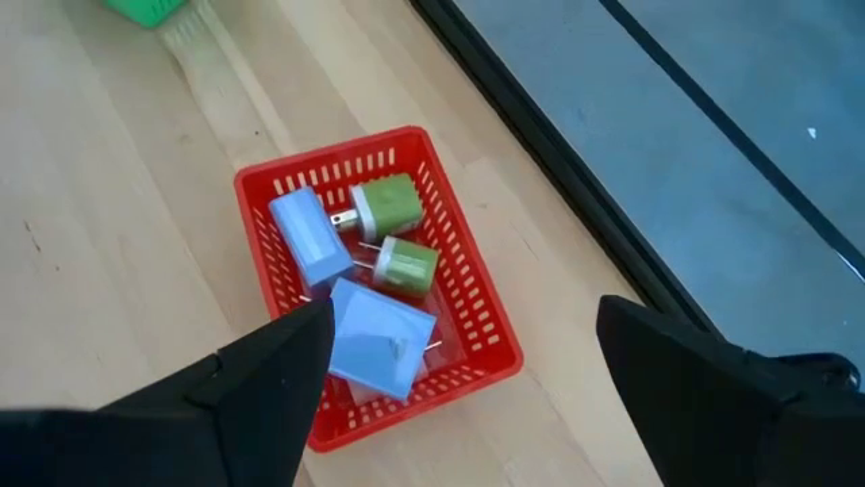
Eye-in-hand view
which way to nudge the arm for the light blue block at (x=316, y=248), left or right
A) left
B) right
A
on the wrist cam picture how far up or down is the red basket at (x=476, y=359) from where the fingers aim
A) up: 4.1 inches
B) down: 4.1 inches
B
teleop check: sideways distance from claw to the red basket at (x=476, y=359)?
right: 0.6 inches
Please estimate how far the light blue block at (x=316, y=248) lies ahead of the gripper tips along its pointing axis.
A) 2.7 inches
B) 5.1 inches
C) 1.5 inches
B
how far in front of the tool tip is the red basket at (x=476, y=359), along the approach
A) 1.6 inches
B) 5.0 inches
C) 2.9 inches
B
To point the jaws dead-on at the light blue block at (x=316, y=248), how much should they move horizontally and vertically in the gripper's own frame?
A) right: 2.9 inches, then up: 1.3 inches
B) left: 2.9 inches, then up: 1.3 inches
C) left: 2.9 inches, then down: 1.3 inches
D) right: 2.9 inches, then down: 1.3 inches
C
